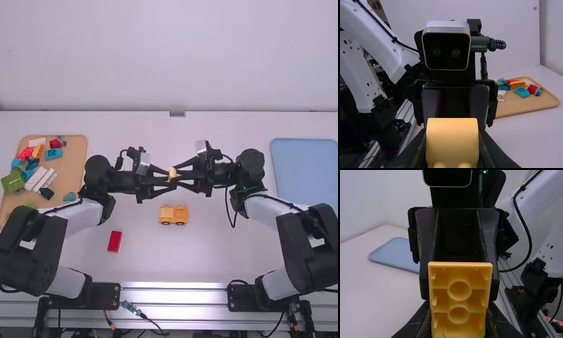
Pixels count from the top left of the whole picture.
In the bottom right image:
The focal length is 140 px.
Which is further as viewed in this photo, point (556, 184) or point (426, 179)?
point (556, 184)

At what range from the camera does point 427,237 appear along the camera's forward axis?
0.306ft

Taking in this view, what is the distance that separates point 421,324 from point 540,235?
958 millimetres

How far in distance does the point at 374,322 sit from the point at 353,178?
1.980ft

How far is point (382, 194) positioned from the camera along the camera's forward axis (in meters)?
0.805

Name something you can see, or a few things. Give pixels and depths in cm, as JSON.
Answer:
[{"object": "block", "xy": [458, 301], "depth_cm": 6.9}]

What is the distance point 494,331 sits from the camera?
60 millimetres

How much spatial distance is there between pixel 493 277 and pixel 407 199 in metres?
0.894

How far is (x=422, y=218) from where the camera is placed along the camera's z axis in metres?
0.111

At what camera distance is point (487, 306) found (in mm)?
69

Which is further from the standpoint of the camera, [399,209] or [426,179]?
[399,209]

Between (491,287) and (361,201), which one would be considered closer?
(491,287)

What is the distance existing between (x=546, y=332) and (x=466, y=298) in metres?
0.450

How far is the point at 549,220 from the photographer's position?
787mm

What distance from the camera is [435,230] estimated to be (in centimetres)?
9.9

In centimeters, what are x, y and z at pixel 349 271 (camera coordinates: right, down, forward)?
(-33.5, 5.2, 43.1)

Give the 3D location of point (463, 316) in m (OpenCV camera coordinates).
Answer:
(0.004, 0.031, 0.069)

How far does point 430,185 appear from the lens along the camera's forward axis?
4.80 inches
